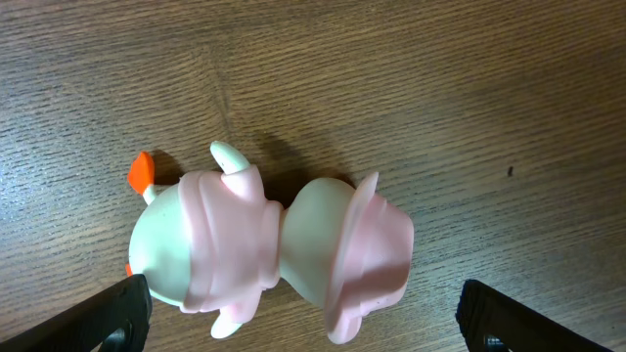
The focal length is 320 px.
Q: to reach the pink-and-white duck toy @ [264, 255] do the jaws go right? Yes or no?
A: No
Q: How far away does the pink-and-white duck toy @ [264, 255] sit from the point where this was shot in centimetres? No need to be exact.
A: 12 centimeters
